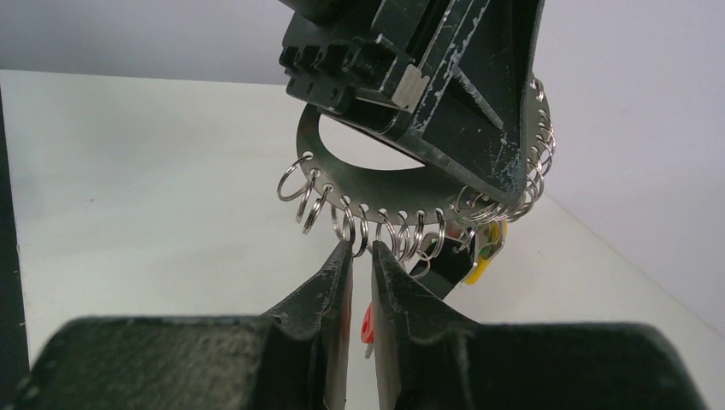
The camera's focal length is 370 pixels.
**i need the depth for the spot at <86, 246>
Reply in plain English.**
Depth: 28.5 cm.

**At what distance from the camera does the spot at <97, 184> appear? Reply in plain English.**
Maybe 33.2 cm.

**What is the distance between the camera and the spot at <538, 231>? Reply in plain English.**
About 54.9 cm from the camera.

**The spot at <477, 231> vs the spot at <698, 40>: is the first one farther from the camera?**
no

